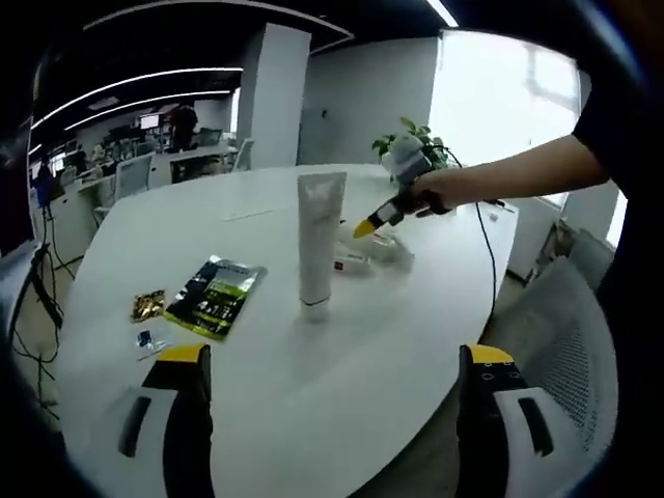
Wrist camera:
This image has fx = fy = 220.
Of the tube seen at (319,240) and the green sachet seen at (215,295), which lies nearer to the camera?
tube
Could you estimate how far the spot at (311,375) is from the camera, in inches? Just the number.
8.3
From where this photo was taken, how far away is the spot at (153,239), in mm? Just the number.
396
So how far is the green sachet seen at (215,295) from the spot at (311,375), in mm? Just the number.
186
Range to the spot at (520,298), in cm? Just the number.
151.2
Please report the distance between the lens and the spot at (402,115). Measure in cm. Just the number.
232.2
